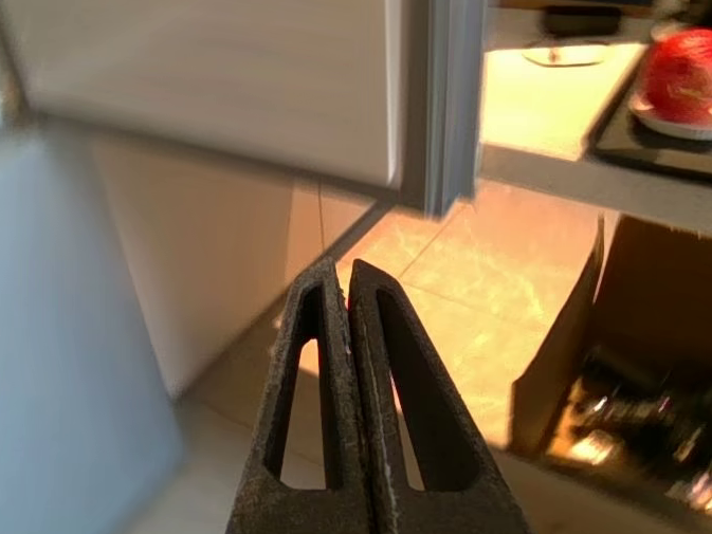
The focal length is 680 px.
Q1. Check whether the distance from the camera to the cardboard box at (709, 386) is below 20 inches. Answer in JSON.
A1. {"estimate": false}

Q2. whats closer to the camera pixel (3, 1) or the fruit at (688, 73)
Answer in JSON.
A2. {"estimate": "fruit at (688, 73)"}

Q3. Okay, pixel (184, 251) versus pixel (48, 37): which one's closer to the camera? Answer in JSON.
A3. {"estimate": "pixel (48, 37)"}

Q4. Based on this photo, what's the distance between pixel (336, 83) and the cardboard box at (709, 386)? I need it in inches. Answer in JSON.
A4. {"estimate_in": 42.8}

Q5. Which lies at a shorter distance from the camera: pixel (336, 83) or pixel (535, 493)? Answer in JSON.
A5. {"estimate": "pixel (336, 83)"}

